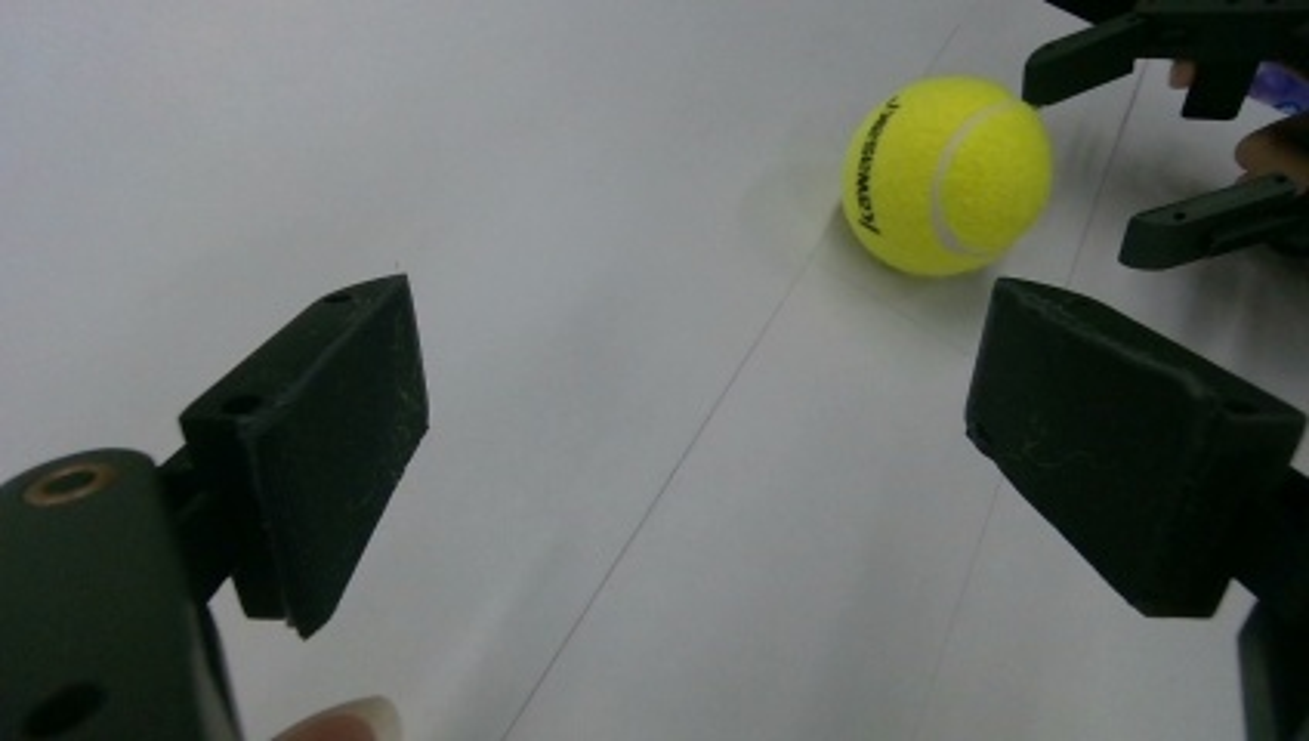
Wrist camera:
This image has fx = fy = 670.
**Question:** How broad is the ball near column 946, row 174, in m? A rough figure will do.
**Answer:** 0.06m

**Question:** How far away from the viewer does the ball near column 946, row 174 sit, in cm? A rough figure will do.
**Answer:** 20cm

